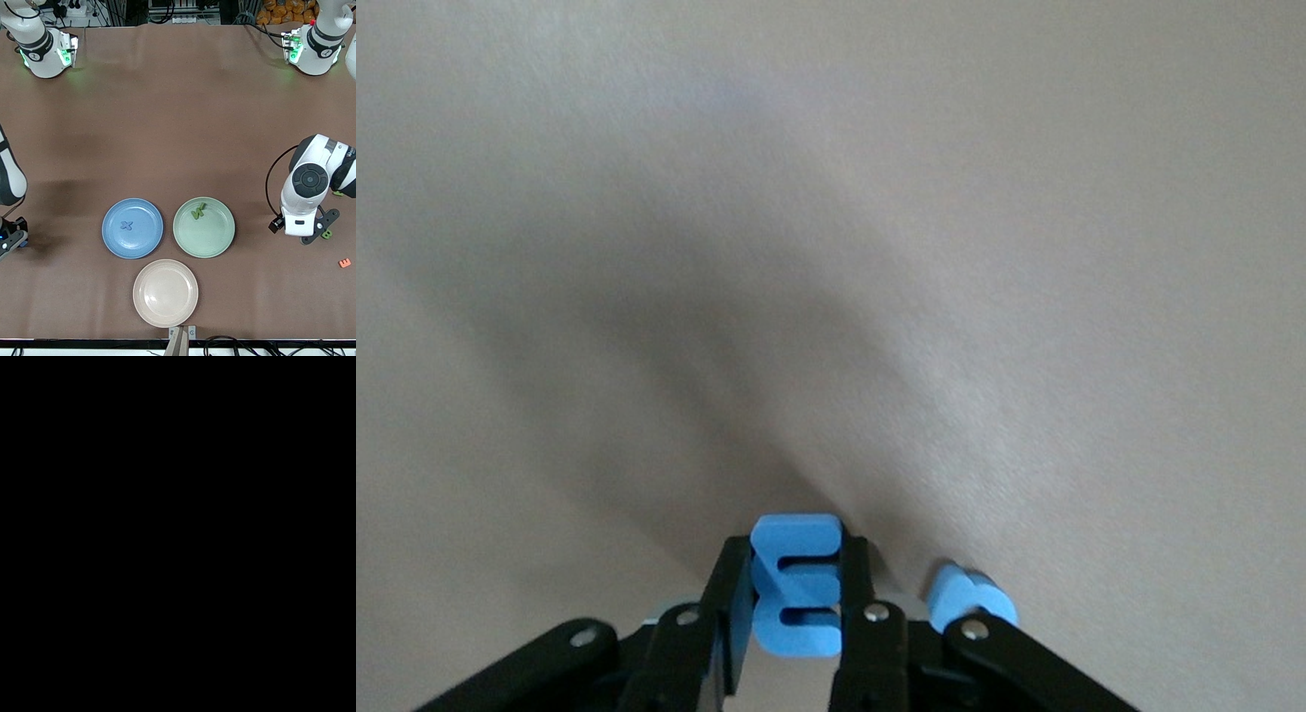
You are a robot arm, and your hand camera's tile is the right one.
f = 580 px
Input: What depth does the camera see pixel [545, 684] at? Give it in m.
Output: Approximately 0.10 meters.
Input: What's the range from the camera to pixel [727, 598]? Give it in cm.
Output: Approximately 13 centimeters.
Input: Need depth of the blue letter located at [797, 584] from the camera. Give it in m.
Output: Approximately 0.15 meters.
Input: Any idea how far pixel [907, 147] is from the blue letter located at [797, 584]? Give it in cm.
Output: Approximately 12 centimeters.
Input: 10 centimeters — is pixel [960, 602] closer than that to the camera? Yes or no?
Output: No.
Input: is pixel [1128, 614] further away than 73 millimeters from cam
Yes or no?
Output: Yes.
